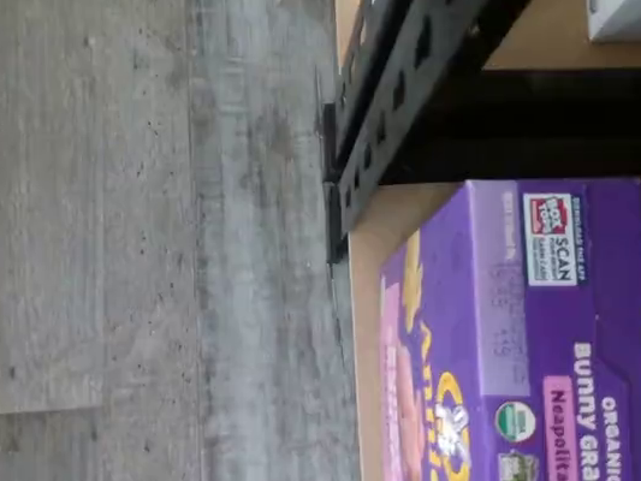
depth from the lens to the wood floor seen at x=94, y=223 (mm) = 457
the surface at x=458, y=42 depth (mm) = 175
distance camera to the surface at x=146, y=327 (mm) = 448
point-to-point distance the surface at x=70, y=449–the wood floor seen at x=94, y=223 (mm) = 137
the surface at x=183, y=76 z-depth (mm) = 481
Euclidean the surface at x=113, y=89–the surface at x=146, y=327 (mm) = 158
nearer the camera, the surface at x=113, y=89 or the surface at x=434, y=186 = surface at x=434, y=186
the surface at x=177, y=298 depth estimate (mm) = 453
